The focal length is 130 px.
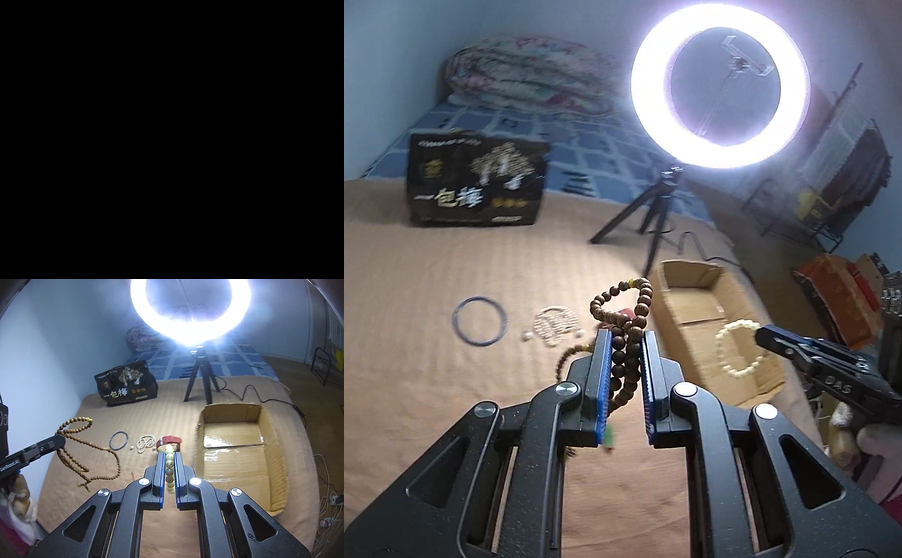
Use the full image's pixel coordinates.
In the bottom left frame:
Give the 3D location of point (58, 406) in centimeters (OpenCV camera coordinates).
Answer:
(-55.1, -7.5, 48.2)

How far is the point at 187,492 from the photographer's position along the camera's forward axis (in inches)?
2.85

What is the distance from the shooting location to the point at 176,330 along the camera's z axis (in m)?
0.253

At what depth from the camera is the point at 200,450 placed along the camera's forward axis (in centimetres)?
27.0

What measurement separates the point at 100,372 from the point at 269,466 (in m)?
0.972

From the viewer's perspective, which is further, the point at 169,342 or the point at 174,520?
the point at 169,342

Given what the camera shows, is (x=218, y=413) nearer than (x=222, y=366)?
Yes

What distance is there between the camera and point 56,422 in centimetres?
47.6

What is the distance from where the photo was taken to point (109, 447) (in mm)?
392

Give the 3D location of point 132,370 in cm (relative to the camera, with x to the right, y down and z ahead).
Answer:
(-12.9, -18.0, 43.1)

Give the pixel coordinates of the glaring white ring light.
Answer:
(190, 311)

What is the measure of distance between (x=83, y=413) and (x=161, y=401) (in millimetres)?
418

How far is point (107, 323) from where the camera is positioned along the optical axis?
2.346ft

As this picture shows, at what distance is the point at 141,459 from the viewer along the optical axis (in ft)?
1.106

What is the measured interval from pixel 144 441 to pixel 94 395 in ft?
1.580

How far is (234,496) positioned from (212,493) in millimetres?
14

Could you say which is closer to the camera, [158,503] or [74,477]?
[158,503]

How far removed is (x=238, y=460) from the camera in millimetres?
262
